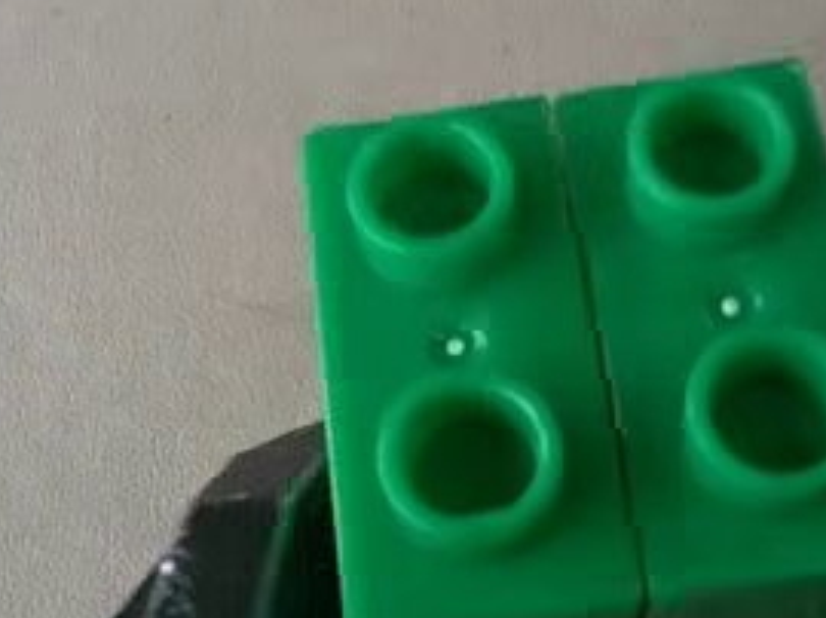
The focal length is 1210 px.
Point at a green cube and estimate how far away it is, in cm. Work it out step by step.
Pixel: (472, 448)
Edge pixels: (329, 407), (603, 380)
Size in pixels = sqrt((603 - 329)^2 + (407 - 380)^2) = 275 px
Actual size: about 1.7 cm
Distance = focal length * actual size / size in pixels = 1210 * 1.7 / 275 = 7.5 cm
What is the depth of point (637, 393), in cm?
7.4
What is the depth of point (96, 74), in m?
0.128
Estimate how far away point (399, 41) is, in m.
0.128
